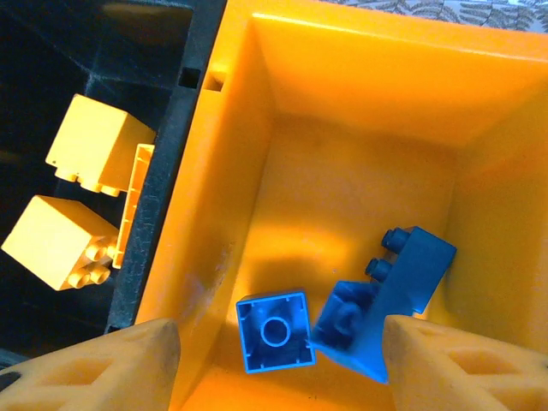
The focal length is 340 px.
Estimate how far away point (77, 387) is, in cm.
5.9
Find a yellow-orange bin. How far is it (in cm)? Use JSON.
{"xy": [360, 86], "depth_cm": 13.6}
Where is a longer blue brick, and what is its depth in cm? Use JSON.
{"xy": [411, 265], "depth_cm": 13.9}
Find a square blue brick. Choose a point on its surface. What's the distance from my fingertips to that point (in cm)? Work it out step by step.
Where the fingertips would meet: pixel (280, 332), depth ≈ 9.3 cm
Square blue brick: pixel (274, 330), depth ≈ 15.2 cm
Forward = object depth - fingertip depth = 15.2 - 9.3 = 5.9 cm
Right of the fingertips ≈ -0.2 cm
Down from the fingertips ≈ 2.1 cm
Total distance = √(forward² + right² + down²) = √(5.9² + (-0.2)² + 2.1²) = 6.3 cm
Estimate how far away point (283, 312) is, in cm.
15.2
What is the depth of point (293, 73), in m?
0.138
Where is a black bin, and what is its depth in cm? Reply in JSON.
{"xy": [171, 163], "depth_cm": 11.0}
